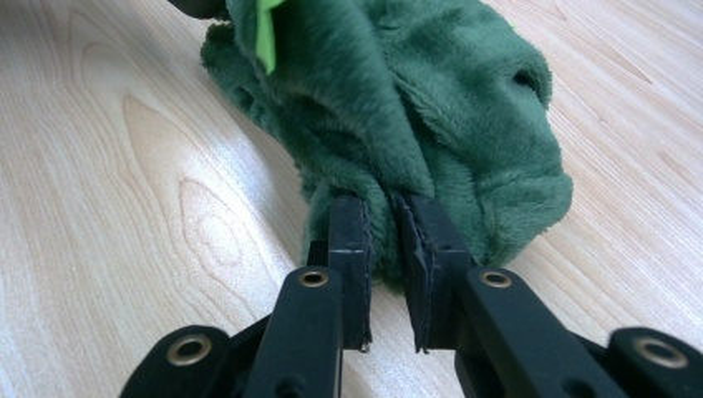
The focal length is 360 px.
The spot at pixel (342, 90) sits 4 in from the camera.
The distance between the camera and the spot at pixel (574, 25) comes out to 10 in.
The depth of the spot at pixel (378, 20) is 4 in.
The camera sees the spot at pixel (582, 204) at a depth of 7 in.
